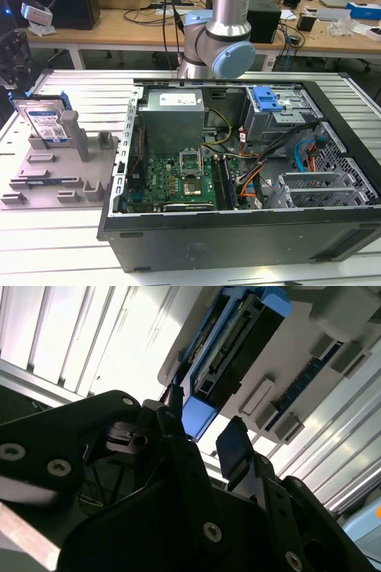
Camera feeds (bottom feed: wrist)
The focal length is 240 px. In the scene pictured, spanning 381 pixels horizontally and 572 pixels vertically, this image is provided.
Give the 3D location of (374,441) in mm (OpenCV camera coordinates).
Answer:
(286, 20, 374)

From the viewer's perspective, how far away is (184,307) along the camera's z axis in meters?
0.27

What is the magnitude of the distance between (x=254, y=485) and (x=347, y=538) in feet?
0.13

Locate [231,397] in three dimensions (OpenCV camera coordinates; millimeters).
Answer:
(55, -41, 320)

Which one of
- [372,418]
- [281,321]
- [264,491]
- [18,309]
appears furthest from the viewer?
[372,418]

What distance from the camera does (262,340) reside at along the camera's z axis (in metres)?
0.14

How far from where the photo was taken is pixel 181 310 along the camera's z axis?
0.27 m

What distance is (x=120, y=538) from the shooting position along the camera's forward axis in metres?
0.06

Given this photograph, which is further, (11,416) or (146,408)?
(11,416)

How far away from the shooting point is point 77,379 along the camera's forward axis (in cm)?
31.4

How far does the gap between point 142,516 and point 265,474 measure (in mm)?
64

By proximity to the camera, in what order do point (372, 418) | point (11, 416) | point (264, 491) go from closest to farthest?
point (264, 491) → point (372, 418) → point (11, 416)

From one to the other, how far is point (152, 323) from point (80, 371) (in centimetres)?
11.3

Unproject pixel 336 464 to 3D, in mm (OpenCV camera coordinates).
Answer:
(240, 57, 395)

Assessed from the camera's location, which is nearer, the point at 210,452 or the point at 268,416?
the point at 268,416

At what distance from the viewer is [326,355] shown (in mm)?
275

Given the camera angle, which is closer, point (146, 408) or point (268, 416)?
point (146, 408)

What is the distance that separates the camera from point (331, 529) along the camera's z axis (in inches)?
3.69

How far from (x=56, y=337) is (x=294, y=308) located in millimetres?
280

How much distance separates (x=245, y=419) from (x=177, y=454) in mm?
262

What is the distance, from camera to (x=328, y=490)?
1.397 ft

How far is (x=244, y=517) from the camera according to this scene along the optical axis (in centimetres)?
8.3

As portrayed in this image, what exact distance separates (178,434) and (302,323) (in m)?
0.25
